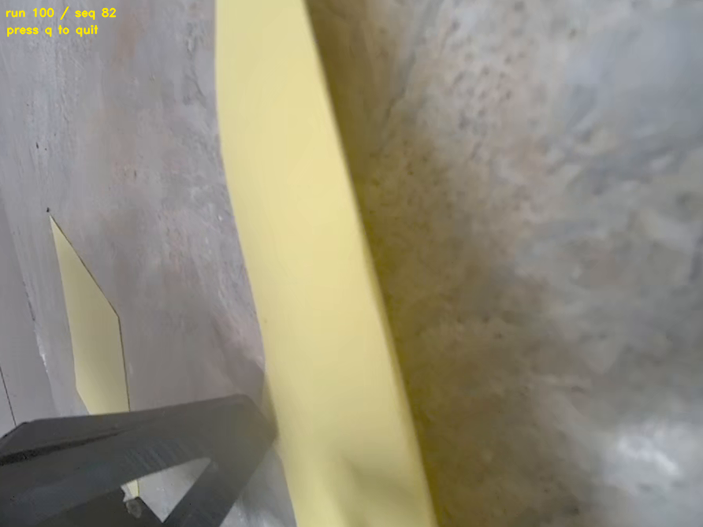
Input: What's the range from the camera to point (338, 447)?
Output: 11.5 centimetres
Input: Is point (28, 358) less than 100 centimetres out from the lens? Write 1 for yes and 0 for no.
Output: 1
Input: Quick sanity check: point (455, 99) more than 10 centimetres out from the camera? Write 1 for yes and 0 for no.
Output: 0
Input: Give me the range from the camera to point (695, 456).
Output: 6.3 centimetres
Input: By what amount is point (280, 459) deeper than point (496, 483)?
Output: 6.5 centimetres
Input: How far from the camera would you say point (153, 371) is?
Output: 25.5 centimetres
